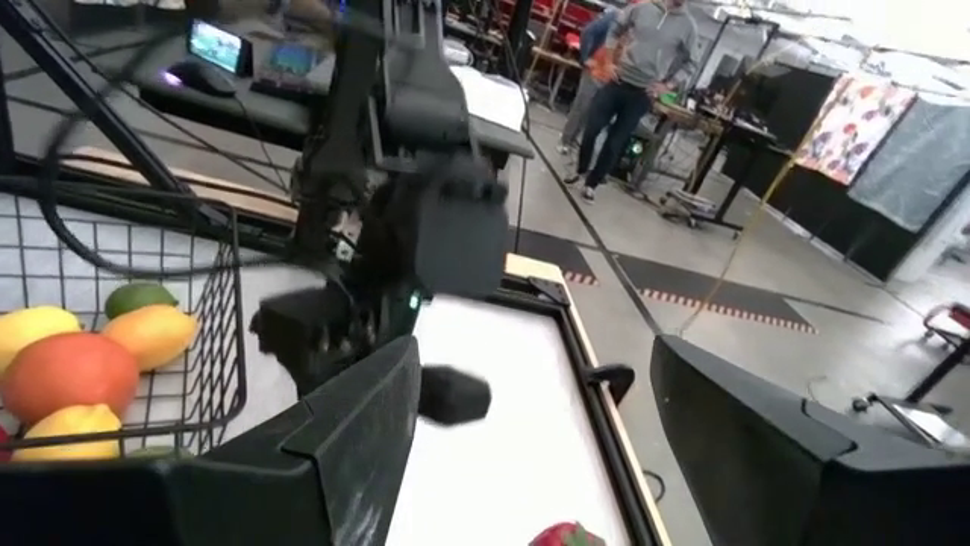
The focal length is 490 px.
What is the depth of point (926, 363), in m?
3.43
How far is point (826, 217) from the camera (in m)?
5.22
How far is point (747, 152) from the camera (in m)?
4.61
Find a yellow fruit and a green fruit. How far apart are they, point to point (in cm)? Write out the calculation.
Yellow fruit: pixel (153, 331), depth ≈ 40.5 cm
Green fruit: pixel (140, 294), depth ≈ 43.3 cm
Offset in the image plane ≈ 4.3 cm
Depth offset = 43.3 − 40.5 = 2.8 cm
Total distance = √(offset in the image plane² + depth offset²) = √(4.3² + 2.8²) = 5.1 cm
